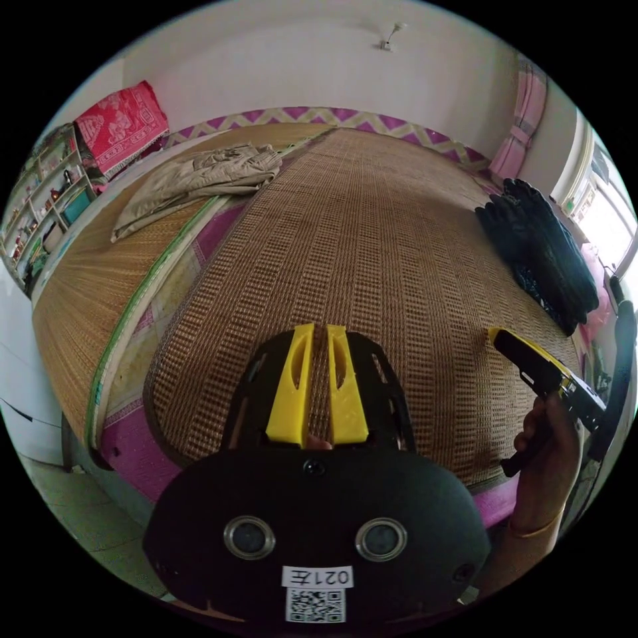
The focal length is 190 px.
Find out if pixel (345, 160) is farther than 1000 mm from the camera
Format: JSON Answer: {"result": false}
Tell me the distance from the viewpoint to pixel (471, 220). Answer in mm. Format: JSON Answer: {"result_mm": 393}
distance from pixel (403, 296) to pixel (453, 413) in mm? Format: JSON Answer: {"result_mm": 163}
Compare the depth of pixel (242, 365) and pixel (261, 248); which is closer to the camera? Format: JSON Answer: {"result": "pixel (242, 365)"}
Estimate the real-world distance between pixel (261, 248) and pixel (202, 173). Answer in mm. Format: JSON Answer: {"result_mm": 263}
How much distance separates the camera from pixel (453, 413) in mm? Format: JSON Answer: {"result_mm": 174}
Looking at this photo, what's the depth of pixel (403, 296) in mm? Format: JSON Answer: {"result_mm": 240}
